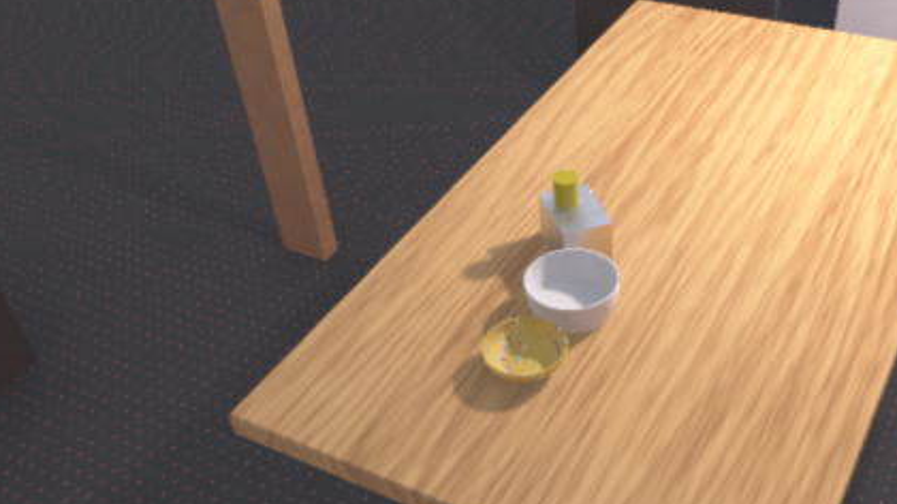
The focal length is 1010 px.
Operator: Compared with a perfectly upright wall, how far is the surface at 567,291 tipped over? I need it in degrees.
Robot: 89
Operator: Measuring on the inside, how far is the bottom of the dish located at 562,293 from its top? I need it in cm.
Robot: 3.6
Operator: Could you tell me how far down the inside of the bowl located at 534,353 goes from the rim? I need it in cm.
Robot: 2.4
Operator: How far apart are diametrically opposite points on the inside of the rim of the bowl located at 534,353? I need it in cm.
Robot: 8.4
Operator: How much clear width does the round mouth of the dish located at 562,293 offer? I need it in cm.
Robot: 9.8
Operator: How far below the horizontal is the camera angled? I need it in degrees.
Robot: 38
